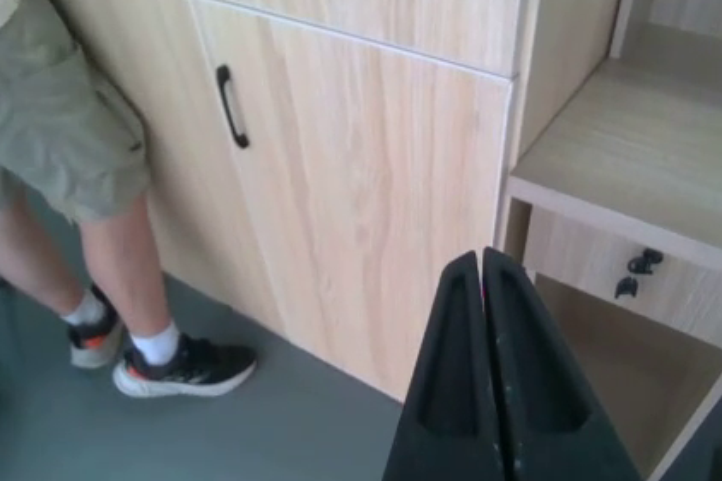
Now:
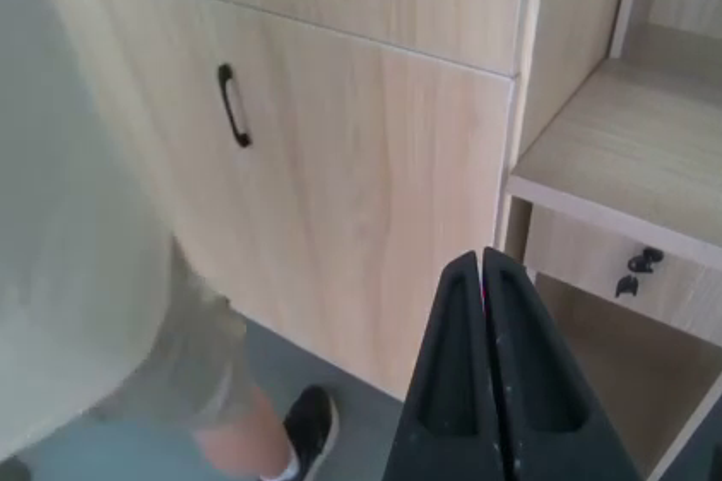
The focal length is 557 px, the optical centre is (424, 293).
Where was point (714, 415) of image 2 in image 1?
[714, 415]
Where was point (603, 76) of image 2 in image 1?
[602, 76]
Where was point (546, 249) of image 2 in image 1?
[545, 250]
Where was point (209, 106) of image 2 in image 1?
[208, 107]
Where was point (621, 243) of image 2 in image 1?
[621, 245]
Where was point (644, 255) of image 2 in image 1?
[643, 257]
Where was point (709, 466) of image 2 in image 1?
[709, 467]
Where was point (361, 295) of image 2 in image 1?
[361, 296]
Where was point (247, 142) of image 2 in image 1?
[245, 144]
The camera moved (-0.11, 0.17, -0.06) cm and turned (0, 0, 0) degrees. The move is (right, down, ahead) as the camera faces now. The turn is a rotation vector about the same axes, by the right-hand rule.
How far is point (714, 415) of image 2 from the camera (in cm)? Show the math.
In image 1: (714, 415)
Lens distortion: small
With the camera's turn undone = (714, 415) rotated by (0, 0, 0) degrees = (714, 415)
Parallax in x = 714 − 714 = 0 px, too small to triangulate
Estimated depth ≈ 104.2 cm
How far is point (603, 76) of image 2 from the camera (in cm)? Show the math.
In image 1: (602, 76)
Lens distortion: small
With the camera's turn undone = (602, 76) rotated by (0, 0, 0) degrees = (602, 76)
Parallax in x = 602 − 603 = -1 px, too small to triangulate
Estimated depth ≈ 68.7 cm
